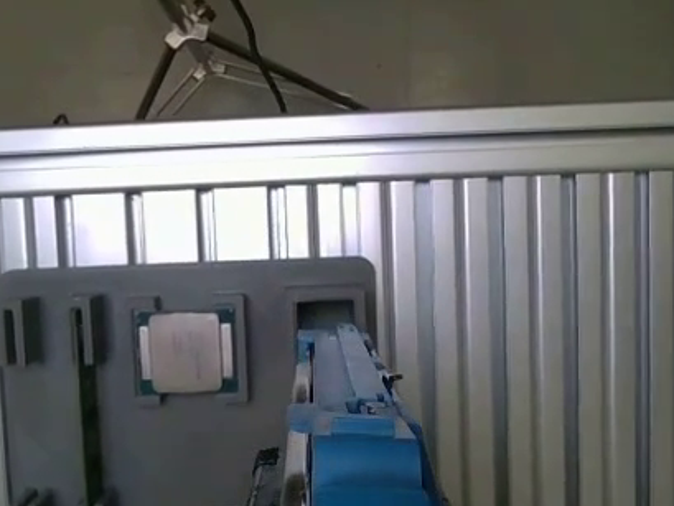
From the camera's viewpoint, is the tray at pixel (191,437) closer in than the spot at (673,68)?
Answer: Yes
From the camera's viewpoint, is the spot at (35,490) closer in than the spot at (149,0)?
Answer: Yes
Camera-to-small square chip at pixel (187,353) range in centimeters? Number only.
Answer: 34.0
